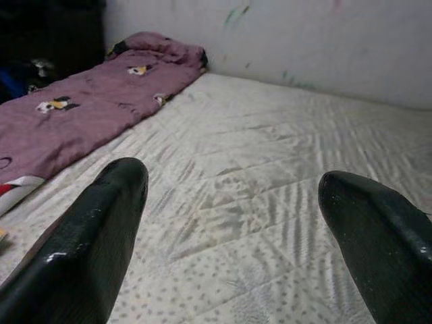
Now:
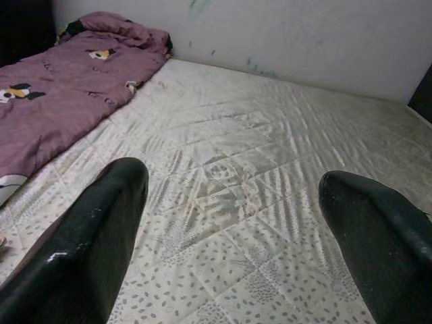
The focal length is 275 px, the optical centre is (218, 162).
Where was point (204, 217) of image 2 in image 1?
[203, 230]
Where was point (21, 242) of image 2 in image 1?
[23, 238]
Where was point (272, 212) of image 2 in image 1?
[280, 230]
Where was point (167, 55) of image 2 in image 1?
[202, 69]
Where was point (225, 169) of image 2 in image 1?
[238, 181]
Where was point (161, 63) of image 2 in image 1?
[195, 77]
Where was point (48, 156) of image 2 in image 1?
[67, 161]
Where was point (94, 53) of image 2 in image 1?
[133, 69]
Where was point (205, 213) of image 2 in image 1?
[205, 226]
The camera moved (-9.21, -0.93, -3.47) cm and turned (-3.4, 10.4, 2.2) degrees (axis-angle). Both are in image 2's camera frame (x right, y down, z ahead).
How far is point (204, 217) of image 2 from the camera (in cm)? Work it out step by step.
In image 1: (203, 230)
Lens distortion: small
Corrected for the turn = (203, 230) rotated by (3.4, -10.4, -2.2) degrees = (155, 216)
Shift in x = 155 - 204 = -49 px
Pixels from centre = 155 - 218 = -63 px
Depth = (focal length * move right - pixels from centre * move ahead) / shift = (275 * (-9.21) - (-63) * (-3.47)) / (-49) = (-2532.75 - 218.61) / (-49) = -2751.36 / (-49) = 56.2 cm
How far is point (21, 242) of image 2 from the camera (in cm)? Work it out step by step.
In image 1: (23, 238)
Lens distortion: small
Corrected for the turn = (23, 238) rotated by (3.4, -10.4, -2.2) degrees = (-56, 241)
Shift in x = -56 - 21 = -77 px
Pixels from centre = -56 - 218 = -274 px
Depth = (focal length * move right - pixels from centre * move ahead) / shift = (275 * (-9.21) - (-274) * (-3.47)) / (-77) = (-2532.75 - 950.78) / (-77) = -3483.53 / (-77) = 45.2 cm
